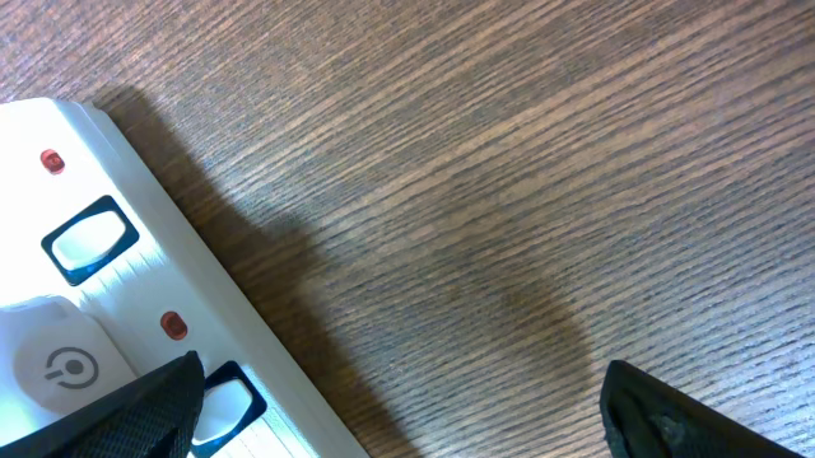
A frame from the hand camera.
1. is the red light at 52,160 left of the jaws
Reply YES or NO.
YES
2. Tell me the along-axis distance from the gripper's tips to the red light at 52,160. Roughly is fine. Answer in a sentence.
Moving straight along its axis, the tool tip reaches the level of the red light at 52,160 after 3 cm.
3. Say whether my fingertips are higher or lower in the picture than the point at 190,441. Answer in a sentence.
The fingertips are higher in the picture.
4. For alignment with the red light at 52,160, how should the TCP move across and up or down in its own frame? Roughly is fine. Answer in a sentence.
To line the gripper up with the red light at 52,160 in its own frame, it should move 9 cm left and 4 cm up.
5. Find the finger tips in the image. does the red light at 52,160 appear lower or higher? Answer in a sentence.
The red light at 52,160 is higher in the image.
